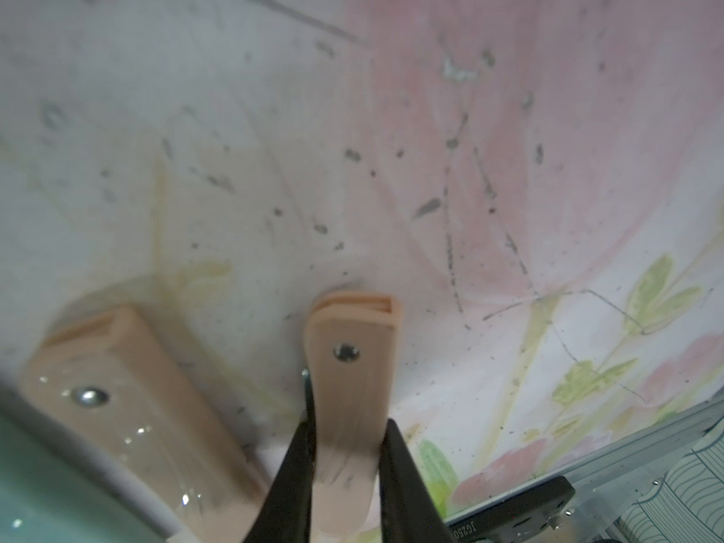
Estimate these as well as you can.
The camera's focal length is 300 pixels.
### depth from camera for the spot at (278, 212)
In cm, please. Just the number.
5.6

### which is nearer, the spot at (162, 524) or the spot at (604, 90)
spot at (604, 90)

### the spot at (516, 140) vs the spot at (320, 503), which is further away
spot at (320, 503)

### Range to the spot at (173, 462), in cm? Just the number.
6.7

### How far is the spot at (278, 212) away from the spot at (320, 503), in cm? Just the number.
9.1

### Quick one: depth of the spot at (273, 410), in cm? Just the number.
8.4

